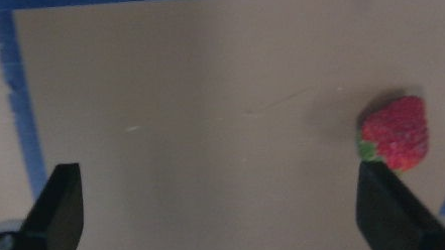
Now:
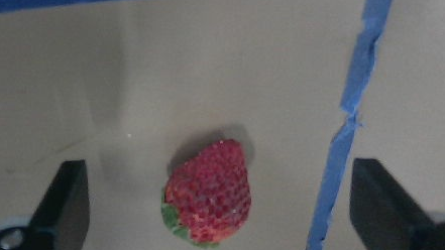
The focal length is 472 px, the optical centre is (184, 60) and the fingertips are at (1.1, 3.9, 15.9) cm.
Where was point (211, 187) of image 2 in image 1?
[406, 127]
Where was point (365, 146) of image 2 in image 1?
out of view
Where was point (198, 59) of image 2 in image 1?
[401, 33]
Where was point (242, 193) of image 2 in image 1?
[426, 133]
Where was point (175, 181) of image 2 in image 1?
[373, 123]
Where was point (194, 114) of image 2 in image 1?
[388, 74]
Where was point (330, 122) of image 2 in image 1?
out of view
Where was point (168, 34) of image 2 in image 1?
[385, 13]
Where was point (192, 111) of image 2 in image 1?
[388, 72]
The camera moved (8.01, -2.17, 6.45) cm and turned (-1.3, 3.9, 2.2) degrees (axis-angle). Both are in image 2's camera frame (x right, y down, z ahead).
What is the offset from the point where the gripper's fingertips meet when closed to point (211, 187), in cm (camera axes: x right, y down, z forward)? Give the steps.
In image 1: (406, 127)
Lens distortion: small
With the camera's turn undone = (406, 127) rotated by (1.3, -3.9, -2.2) degrees = (369, 107)
Parallax in x = 369 - 211 = 158 px
Pixels from centre = 369 - 184 = 185 px
Depth = (focal length * move right - pixels from centre * move ahead) / parallax = (472 * 8.01 - 185 * 6.45) / 158 = (3780.72 - 1193.25) / 158 = 2587.47 / 158 = 16.4 cm
Right of the camera = (x - centre x) * depth / focal length = (211 - 184) * 16.4 / 472 = 0.9 cm
Down from the camera = (y - centre y) * depth / focal length = (187 - 60) * 16.4 / 472 = 4.4 cm
Offset = (right, down, depth) - fingertips = (0.9, 4.4, 16.4) - (1.1, 3.9, 15.9) = (-0.2, 0.5, 0.5) cm
Between the fingers? yes
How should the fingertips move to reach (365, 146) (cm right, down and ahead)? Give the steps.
In image 1: out of view, so can't triangulate
Depth: about 20.0 cm
Right of the camera = (x - centre x) * depth / focal length = (365 - 184) * 20.0 / 472 = 7.7 cm
Down from the camera = (y - centre y) * depth / focal length = (146 - 60) * 20.0 / 472 = 3.6 cm
Offset = (right, down, depth) - fingertips = (7.7, 3.6, 20.0) - (1.1, 3.9, 15.9) = (6.6, -0.3, 4.1) cm
Between the fingers? no
